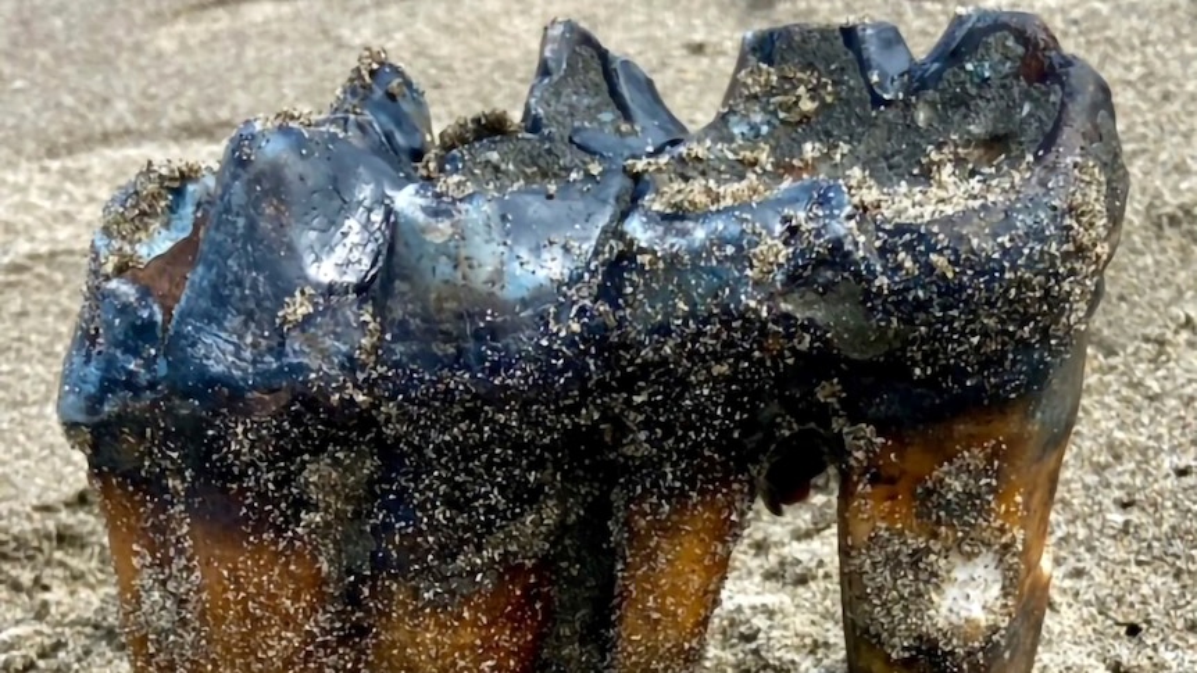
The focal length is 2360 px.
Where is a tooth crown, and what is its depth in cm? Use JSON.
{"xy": [629, 221], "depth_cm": 36.5}
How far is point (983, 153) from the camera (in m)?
0.38
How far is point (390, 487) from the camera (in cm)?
37.2
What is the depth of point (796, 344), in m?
0.36
